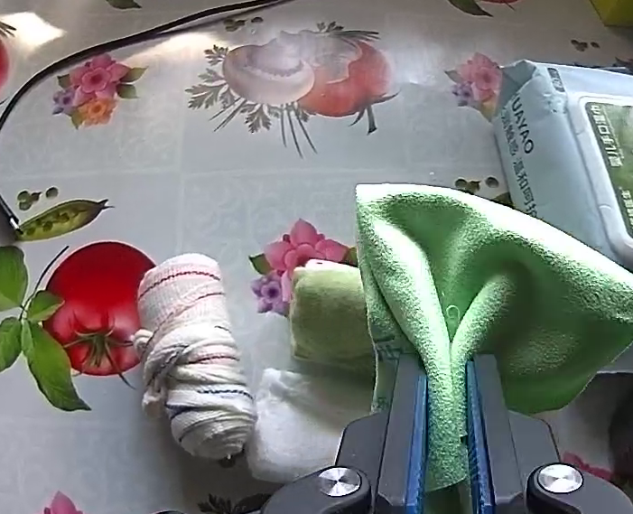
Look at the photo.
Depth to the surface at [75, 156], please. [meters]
It's about 0.294 m away.

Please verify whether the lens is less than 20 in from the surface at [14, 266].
yes

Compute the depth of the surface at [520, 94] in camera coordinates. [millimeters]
Close to 276 mm.

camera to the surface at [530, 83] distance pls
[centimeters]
26.8 cm.

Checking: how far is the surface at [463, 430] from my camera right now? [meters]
Close to 0.113 m.

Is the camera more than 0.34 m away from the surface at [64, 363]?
no

